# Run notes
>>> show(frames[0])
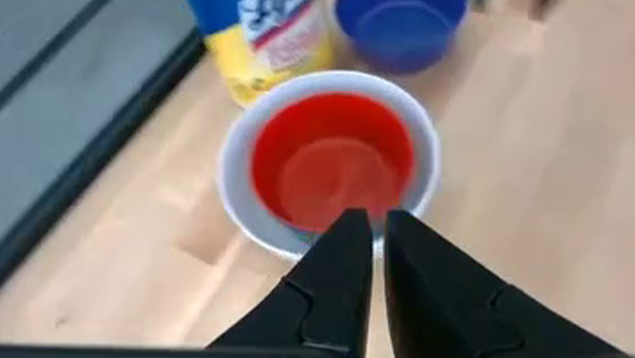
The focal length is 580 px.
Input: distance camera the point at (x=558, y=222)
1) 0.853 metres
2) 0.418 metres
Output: 2
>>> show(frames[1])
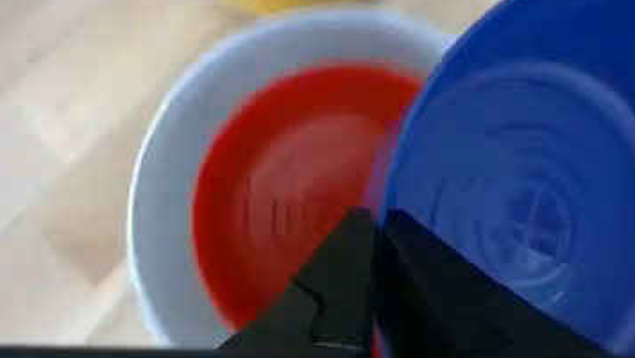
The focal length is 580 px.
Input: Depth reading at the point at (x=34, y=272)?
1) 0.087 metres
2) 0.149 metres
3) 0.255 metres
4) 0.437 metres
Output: 3
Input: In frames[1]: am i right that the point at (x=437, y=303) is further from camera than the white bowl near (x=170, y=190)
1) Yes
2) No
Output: 2
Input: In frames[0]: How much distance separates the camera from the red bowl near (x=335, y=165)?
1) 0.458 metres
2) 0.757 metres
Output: 1
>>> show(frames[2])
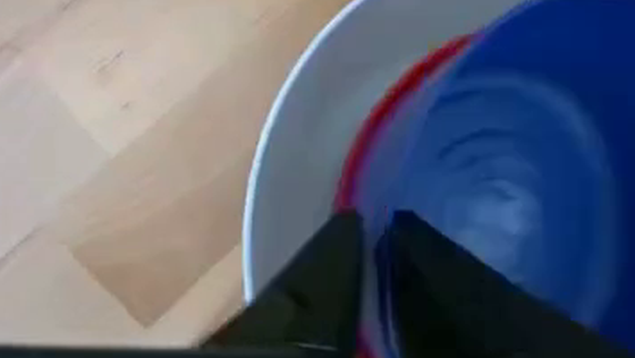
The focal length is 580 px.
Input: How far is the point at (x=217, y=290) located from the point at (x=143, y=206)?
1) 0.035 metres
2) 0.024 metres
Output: 1
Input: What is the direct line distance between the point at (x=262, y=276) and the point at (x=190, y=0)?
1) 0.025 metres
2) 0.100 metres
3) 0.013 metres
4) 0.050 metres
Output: 2
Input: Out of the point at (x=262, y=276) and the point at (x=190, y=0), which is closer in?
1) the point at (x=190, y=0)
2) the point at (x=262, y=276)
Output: 2
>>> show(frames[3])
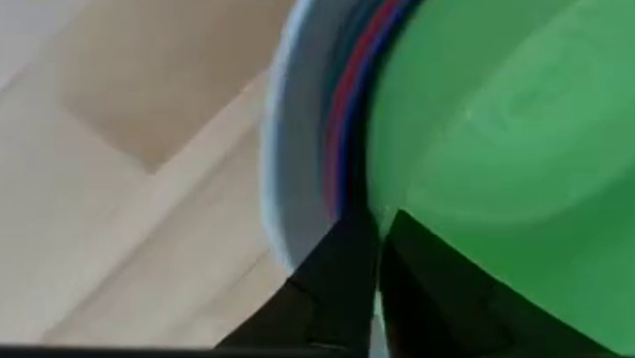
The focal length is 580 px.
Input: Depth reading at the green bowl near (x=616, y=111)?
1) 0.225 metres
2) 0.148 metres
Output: 2
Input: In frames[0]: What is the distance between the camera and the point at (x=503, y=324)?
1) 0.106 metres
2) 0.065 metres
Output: 2
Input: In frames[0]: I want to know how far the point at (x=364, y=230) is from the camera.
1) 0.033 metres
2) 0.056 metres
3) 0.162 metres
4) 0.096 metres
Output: 4
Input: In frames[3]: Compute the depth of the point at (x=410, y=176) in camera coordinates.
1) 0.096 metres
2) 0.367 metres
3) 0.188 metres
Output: 1
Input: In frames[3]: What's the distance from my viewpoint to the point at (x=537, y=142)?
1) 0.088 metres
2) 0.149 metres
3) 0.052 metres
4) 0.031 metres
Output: 2
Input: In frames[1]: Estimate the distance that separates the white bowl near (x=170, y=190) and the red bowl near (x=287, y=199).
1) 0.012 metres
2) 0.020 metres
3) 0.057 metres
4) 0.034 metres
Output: 3
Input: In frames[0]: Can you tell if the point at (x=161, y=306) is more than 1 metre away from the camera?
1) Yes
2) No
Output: 2
